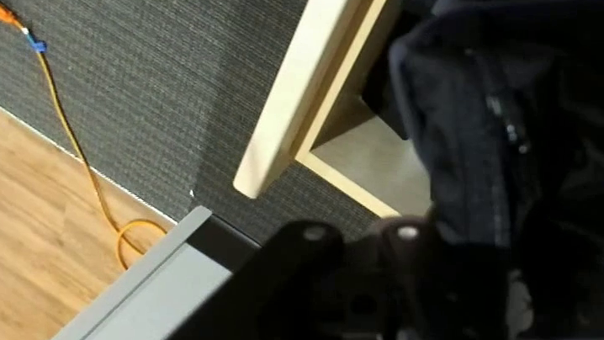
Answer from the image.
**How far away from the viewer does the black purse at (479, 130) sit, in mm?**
Close to 106 millimetres.

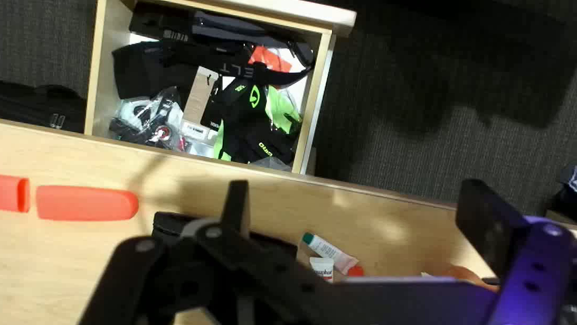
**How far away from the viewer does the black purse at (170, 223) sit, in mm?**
Close to 437 millimetres.

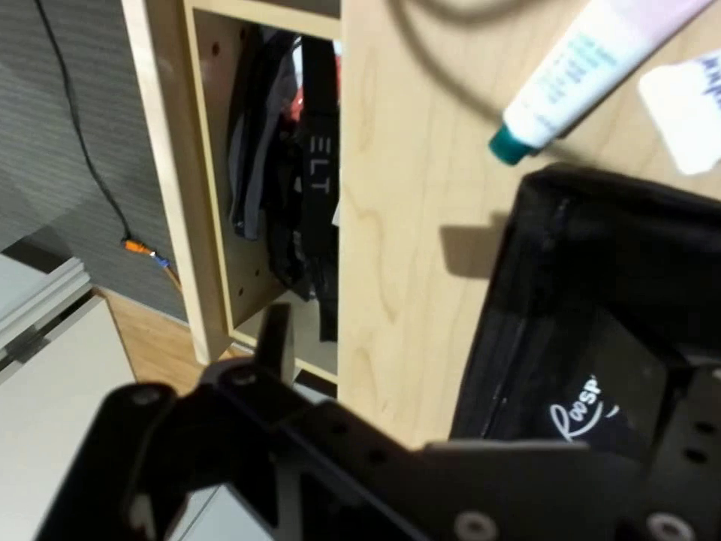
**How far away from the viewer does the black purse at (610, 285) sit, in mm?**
Close to 165 millimetres.

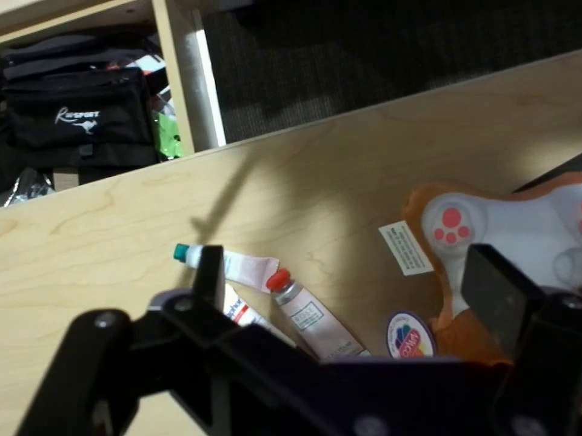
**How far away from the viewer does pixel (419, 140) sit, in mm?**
Close to 279 millimetres.

